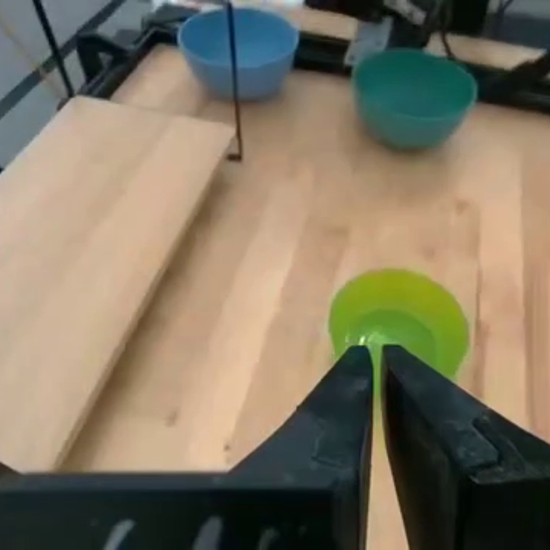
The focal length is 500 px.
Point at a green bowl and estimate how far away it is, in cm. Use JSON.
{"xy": [391, 307], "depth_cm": 47.5}
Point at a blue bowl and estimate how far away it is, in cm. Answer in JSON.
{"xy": [266, 37], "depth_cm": 65.4}
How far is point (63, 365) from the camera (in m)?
0.365
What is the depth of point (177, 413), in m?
0.399
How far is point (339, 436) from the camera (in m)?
0.064
